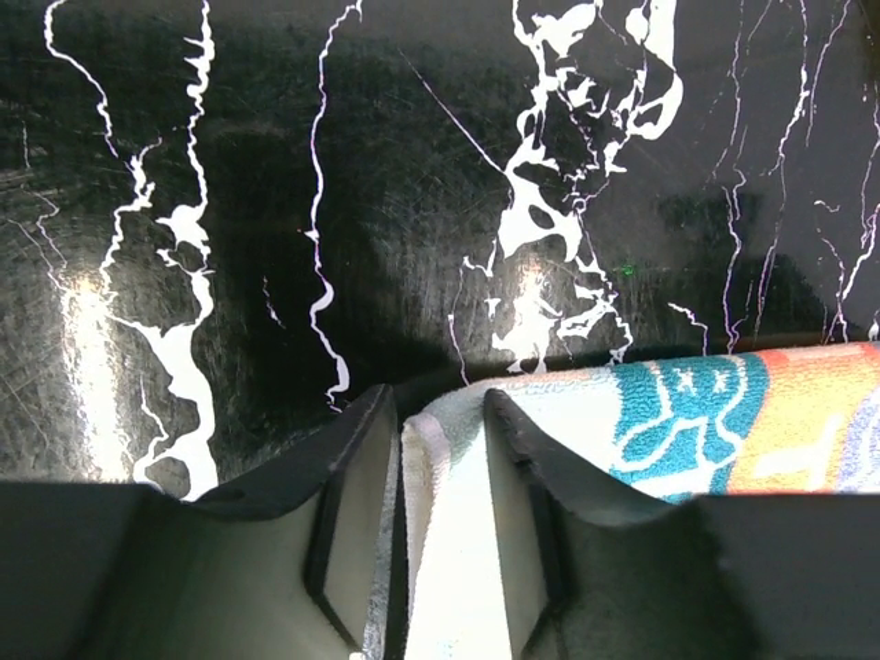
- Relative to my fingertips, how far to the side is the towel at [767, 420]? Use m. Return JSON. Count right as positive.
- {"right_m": 0.117}
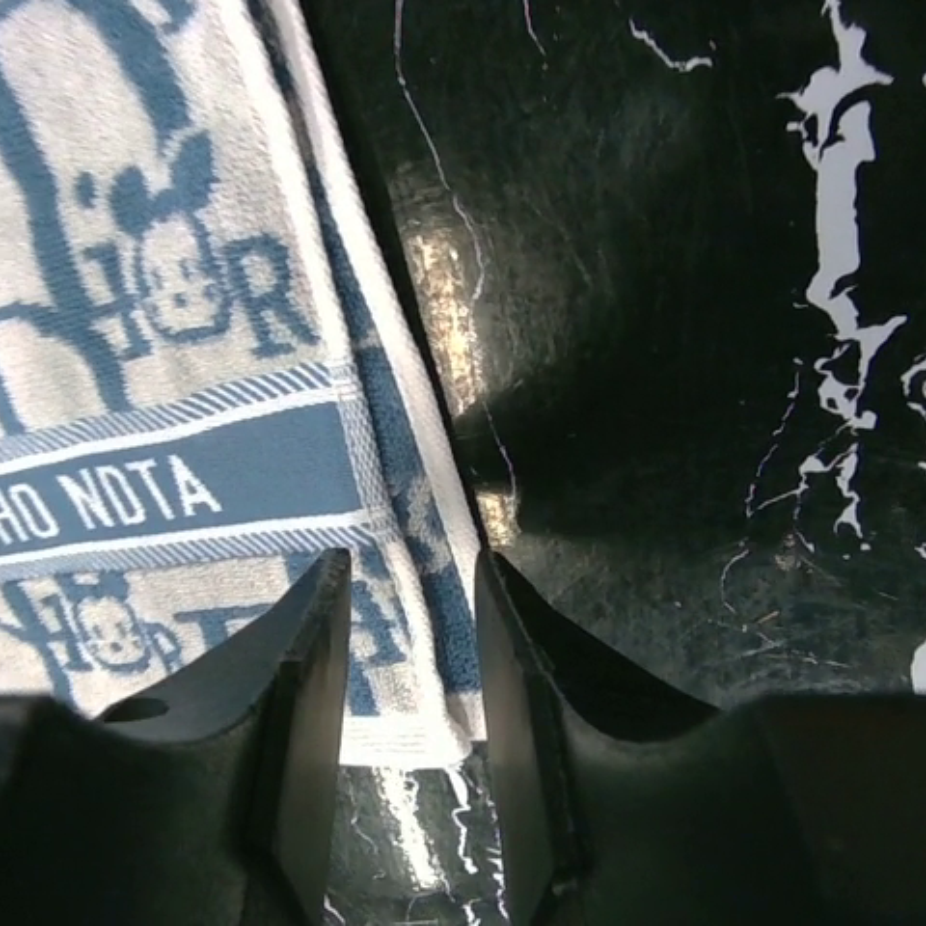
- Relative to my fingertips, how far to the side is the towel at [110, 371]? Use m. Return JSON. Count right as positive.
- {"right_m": -0.070}
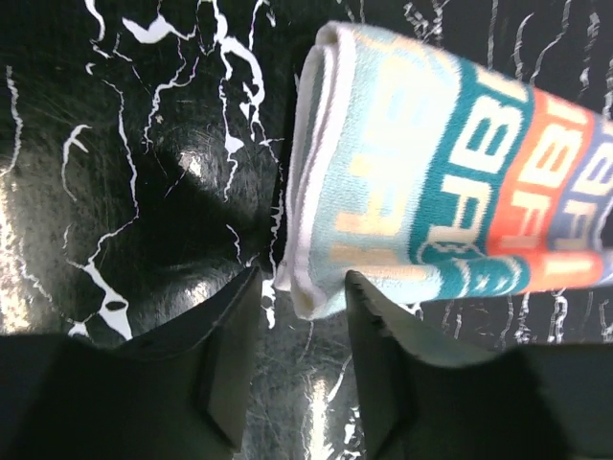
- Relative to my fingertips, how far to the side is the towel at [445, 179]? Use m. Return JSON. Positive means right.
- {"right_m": 0.073}
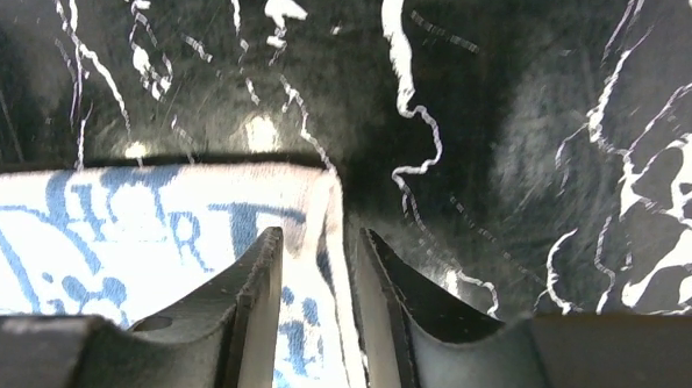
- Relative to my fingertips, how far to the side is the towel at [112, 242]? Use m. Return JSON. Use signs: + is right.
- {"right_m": -0.082}
